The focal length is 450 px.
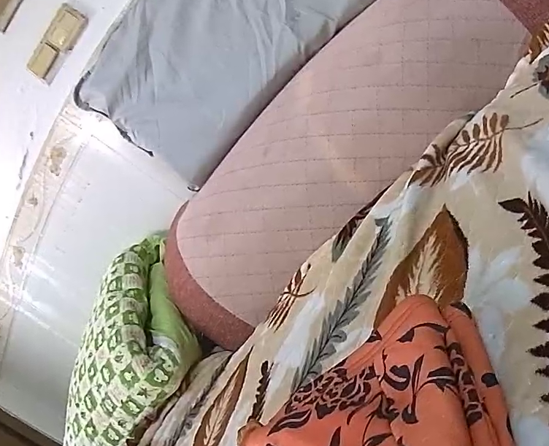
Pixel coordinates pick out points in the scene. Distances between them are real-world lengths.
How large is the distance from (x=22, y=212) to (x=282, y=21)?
770mm

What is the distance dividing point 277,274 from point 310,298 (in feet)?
0.453

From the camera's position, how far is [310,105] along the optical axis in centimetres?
63.7

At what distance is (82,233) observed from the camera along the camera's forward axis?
1028 mm

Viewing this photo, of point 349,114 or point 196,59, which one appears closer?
point 349,114

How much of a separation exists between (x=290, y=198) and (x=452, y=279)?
0.350m

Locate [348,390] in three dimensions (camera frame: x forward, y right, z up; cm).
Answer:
(27.0, 4.6, -10.6)

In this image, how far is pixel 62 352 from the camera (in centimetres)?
117.3

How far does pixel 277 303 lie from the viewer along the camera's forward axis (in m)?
0.654

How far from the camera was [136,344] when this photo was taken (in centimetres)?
71.7

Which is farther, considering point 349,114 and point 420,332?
point 349,114

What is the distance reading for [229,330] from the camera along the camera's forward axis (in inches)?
28.57

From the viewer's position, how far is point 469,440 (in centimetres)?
16.0

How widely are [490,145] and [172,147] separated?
56.0 cm

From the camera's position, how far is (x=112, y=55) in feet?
2.596

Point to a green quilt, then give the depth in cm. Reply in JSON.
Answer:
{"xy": [119, 375], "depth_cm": 70.5}

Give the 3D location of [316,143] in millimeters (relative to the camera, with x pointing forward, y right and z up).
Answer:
(625, 54, 112)
